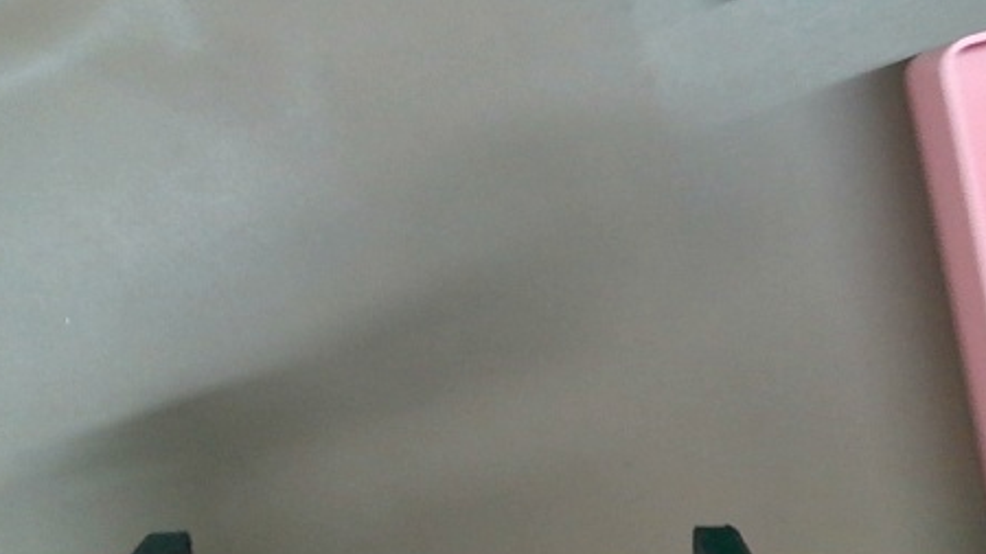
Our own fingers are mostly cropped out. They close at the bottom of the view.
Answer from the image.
Moving straight along its axis, the tool tip reaches the level of the pink bin at x=976, y=340 after 12.6 inches.
The off-center distance of the pink bin at x=976, y=340 from the gripper centerline is 11.4 inches right.
